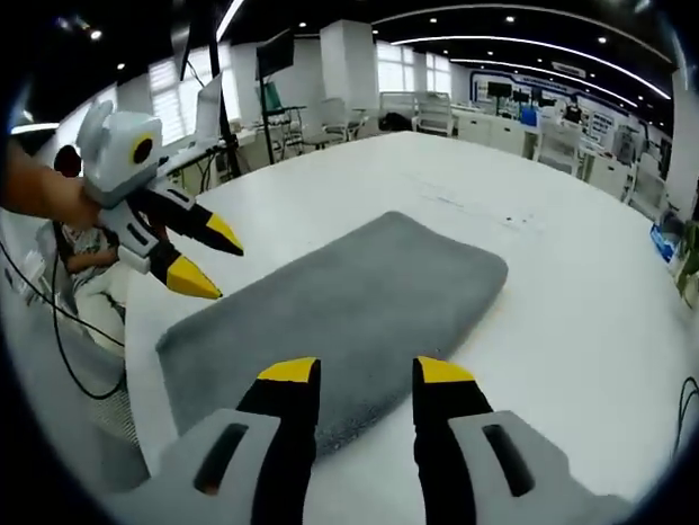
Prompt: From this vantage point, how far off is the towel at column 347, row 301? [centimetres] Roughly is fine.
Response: 23 cm

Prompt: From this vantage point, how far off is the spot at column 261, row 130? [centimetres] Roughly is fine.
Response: 186 cm

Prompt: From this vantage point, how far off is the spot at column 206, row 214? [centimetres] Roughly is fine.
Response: 20 cm

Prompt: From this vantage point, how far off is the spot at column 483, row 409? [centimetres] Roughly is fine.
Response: 6 cm

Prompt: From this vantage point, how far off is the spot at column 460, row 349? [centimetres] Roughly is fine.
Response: 19 cm

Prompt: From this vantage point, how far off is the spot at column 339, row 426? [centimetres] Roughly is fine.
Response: 14 cm

